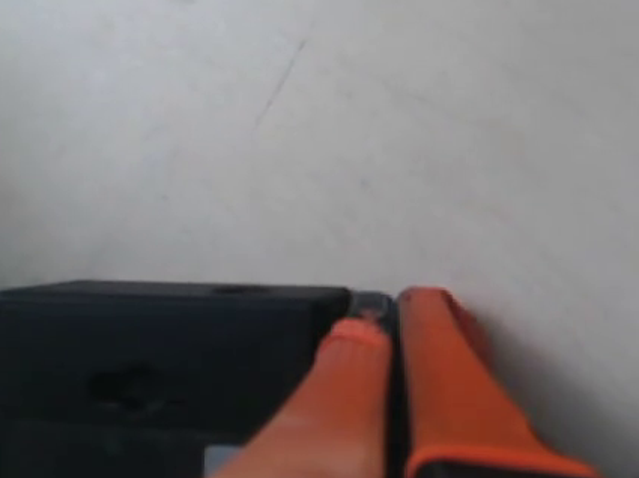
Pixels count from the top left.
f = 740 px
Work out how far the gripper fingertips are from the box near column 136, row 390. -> approximately 4.0 centimeters
